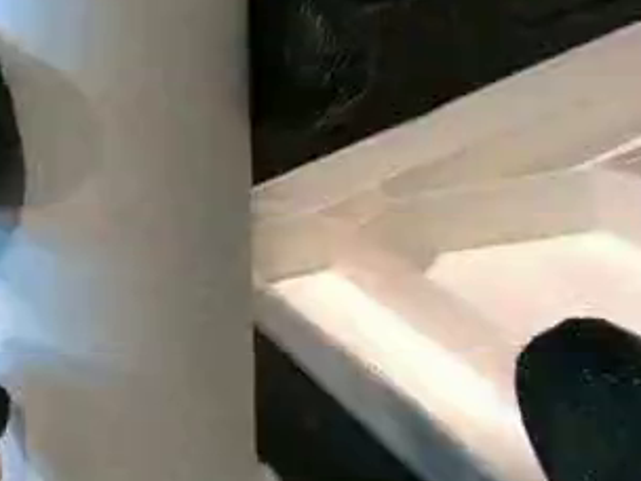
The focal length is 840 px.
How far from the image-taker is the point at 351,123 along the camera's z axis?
2.083 feet

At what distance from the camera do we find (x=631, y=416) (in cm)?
8.4

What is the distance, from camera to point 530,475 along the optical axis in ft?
0.880

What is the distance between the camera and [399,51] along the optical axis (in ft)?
2.517

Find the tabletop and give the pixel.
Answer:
(574,231)
